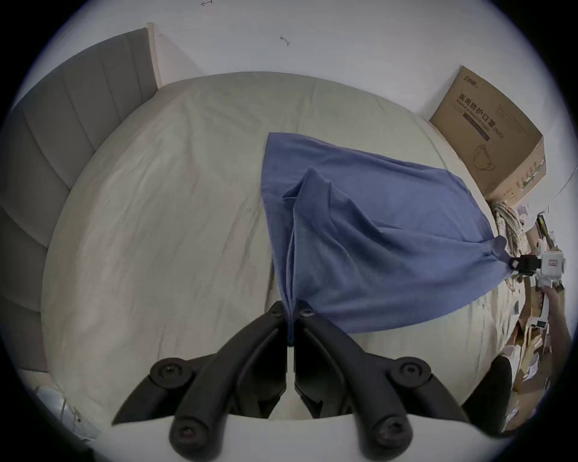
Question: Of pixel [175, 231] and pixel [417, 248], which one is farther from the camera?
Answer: Pixel [417, 248].

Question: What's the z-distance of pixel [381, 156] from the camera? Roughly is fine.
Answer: 29 centimeters.

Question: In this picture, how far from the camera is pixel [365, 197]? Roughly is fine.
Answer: 24 centimeters.

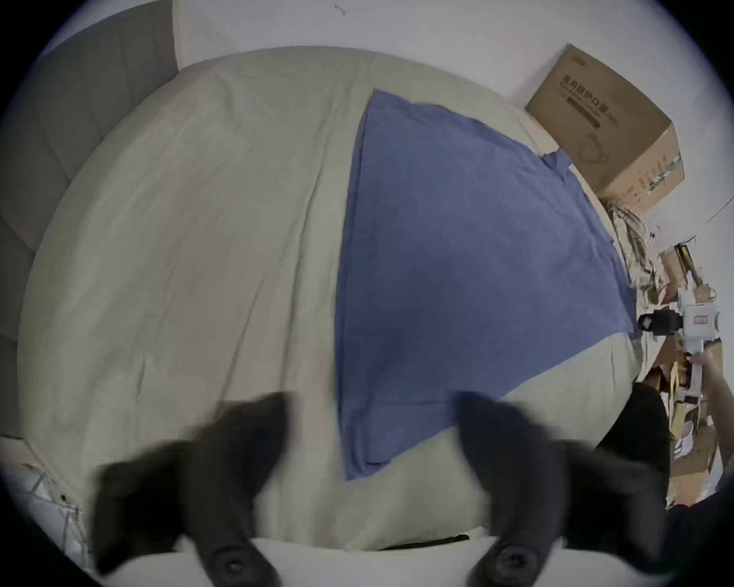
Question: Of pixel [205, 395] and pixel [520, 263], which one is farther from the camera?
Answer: Pixel [520, 263].

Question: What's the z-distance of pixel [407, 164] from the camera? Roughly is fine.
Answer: 24 centimeters.

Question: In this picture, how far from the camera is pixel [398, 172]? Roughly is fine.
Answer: 23 centimeters.

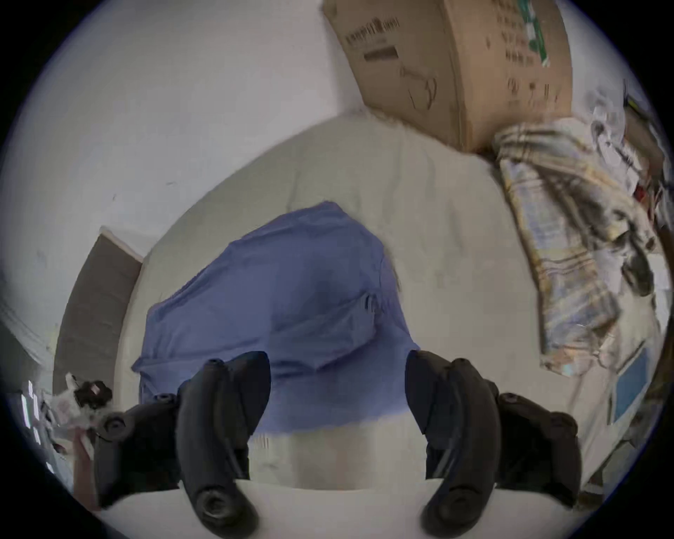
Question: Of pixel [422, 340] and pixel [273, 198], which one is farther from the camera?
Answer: Pixel [273, 198].

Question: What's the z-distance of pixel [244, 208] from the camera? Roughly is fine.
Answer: 48 centimeters.

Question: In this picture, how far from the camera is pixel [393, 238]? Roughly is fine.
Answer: 26 centimeters.

